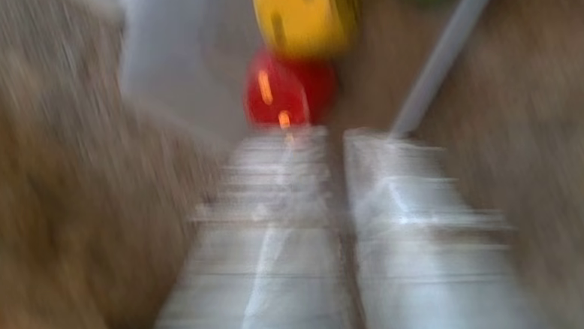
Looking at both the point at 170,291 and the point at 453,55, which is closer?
the point at 453,55

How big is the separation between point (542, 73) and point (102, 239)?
445 millimetres

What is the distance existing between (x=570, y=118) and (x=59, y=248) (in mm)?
531

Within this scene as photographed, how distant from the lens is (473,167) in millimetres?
321

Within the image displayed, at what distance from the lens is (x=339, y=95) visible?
33.4 centimetres

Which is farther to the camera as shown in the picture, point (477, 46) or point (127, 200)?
point (127, 200)

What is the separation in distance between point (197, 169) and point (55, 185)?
0.646 feet

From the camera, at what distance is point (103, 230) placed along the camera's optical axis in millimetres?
513

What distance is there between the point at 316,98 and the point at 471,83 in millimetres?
98

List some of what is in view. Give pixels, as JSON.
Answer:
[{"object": "red die", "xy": [287, 87]}, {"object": "yellow die", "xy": [303, 1]}]

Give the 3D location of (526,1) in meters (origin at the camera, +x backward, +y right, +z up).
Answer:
(-0.272, 0.132, 0.092)

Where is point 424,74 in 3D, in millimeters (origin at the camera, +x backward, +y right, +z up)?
(-308, 84, 57)

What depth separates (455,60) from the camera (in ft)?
0.98

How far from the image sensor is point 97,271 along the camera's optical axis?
54.7cm

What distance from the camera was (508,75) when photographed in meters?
0.29

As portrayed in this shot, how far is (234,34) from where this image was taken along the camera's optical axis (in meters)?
0.36

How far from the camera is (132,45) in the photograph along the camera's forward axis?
402 millimetres
